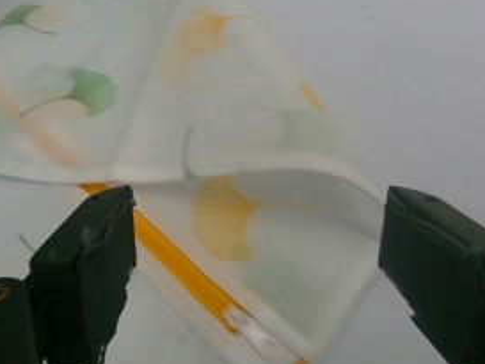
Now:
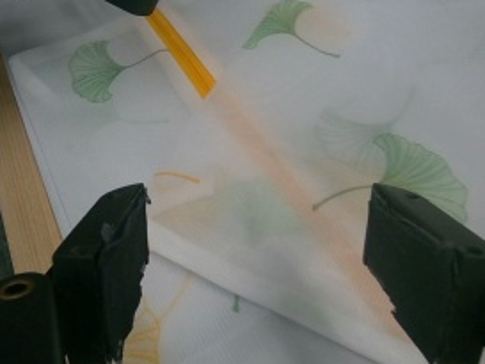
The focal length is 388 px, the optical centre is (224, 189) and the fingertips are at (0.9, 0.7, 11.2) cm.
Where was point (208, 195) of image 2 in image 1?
out of view
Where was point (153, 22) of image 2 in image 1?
out of view
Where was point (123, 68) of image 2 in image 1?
out of view
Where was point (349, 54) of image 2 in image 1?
[63, 31]
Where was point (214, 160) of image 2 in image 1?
out of view
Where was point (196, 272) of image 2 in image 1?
out of view
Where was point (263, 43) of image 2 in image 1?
[0, 32]
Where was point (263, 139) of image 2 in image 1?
out of view
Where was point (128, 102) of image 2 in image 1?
out of view
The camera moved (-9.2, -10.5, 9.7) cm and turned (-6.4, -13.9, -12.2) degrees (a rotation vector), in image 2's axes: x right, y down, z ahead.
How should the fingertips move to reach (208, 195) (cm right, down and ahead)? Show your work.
In image 1: out of view, so can't triangulate
Depth by eye ≈ 17.8 cm
Right of the camera = (x - centre x) × depth / focal length = (208 - 224) × 17.8 / 388 = -0.7 cm
Down from the camera = (y - centre y) × depth / focal length = (195 - 189) × 17.8 / 388 = 0.3 cm
Offset = (right, down, depth) - fingertips = (-0.7, 0.3, 17.8) - (0.9, 0.7, 11.2) = (-1.6, -0.4, 6.6) cm
Would closing now pinch that exact spot? no
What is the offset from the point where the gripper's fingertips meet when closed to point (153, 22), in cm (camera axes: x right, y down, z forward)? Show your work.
In image 1: out of view, so can't triangulate
Depth by eye ≈ 24.9 cm
Right of the camera = (x - centre x) × depth / focal length = (153 - 224) × 24.9 / 388 = -4.6 cm
Down from the camera = (y - centre y) × depth / focal length = (22 - 189) × 24.9 / 388 = -10.7 cm
Offset = (right, down, depth) - fingertips = (-4.6, -10.7, 24.9) - (0.9, 0.7, 11.2) = (-5.5, -11.4, 13.7) cm
Would closing now pinch that exact spot? no
